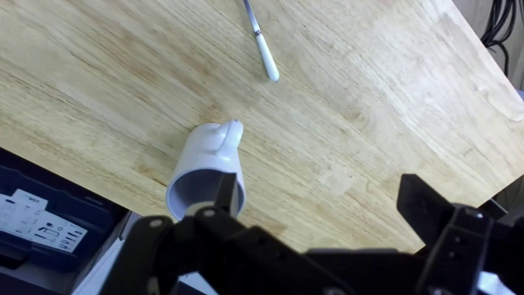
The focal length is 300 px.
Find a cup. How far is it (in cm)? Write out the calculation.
Location: (210, 160)
Endpoints: (174, 171), (240, 168)
Size in pixels = √((240 - 174)² + (171 - 168)²) = 66 px
Actual size ≈ 7.2 cm
Distance from the camera = focal length · actual size / size in pixels = 300 · 7.2 / 66 = 32.7 cm
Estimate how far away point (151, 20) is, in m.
0.35
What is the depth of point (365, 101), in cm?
42.8
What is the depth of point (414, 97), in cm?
43.3
